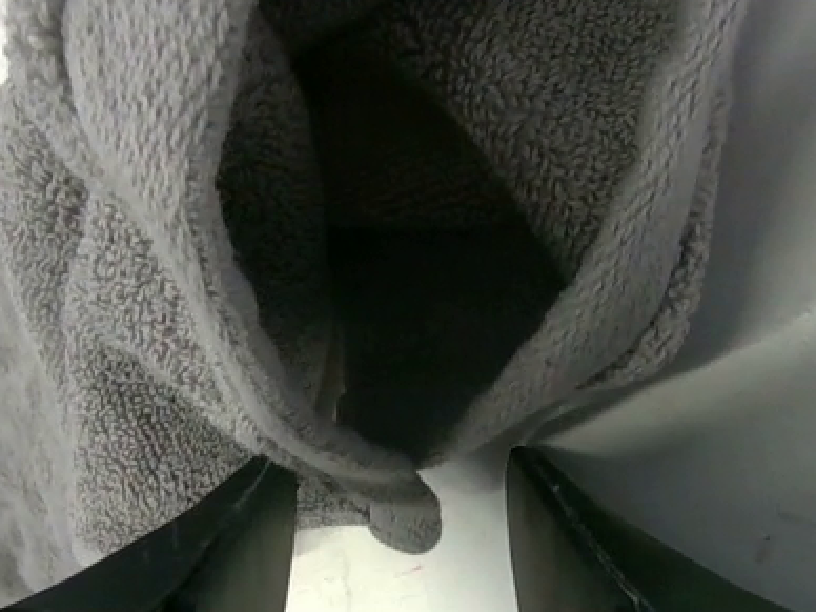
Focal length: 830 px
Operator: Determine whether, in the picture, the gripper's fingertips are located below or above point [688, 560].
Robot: Above.
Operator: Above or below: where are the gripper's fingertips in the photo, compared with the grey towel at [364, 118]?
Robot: Below.
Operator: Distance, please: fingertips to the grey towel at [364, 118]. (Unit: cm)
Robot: 6 centimetres.
